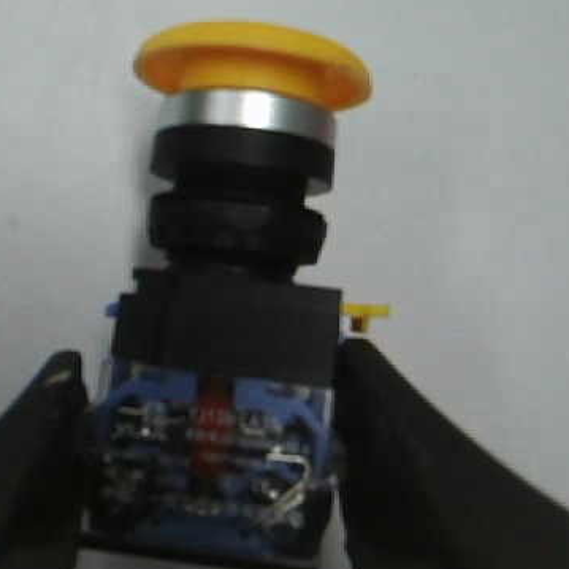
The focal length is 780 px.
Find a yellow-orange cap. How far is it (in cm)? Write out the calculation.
Position in the image: (294, 62)
Endpoints: (139, 51), (368, 73)
Span in pixels = sqrt((368 - 139)**2 + (73 - 51)**2) = 230 px
Physical span ~ 3.4 cm
Distance from the camera = focal length * physical span / span in pixels = 780 * 3.4 / 230 = 11.5 cm
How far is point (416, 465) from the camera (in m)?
0.080
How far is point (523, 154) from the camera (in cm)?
17.6
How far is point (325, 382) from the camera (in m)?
0.105
